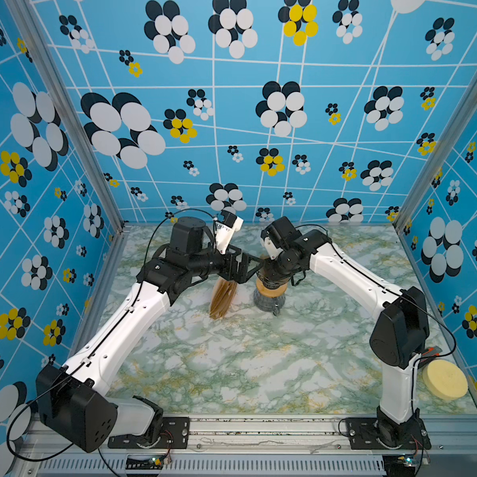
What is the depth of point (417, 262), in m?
1.155
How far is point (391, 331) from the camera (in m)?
0.491
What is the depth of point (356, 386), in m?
0.827
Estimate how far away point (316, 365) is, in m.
0.864
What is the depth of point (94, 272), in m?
1.090
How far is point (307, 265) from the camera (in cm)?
64.0
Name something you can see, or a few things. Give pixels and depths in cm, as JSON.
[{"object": "round wooden dripper holder", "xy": [271, 293], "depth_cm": 90.4}, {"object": "clear glass carafe", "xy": [274, 305], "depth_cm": 89.9}]
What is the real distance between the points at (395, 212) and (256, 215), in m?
0.582
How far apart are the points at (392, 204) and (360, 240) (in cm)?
20.1
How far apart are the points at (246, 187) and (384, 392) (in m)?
0.803
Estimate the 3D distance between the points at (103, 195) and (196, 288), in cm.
51.1
